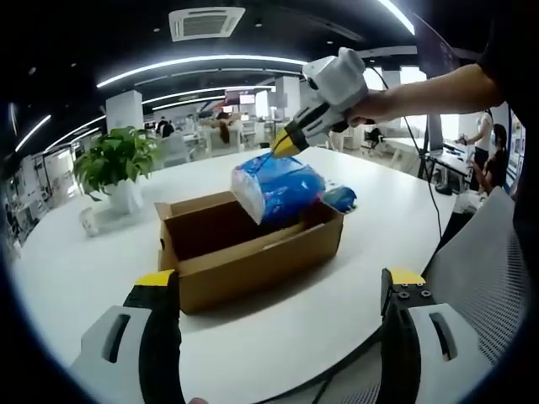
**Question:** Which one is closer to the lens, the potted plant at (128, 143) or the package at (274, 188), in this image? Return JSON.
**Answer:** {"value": "package"}

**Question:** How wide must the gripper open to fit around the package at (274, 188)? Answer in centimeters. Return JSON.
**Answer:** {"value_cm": 12.1}

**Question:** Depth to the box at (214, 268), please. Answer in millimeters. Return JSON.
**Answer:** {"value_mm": 191}

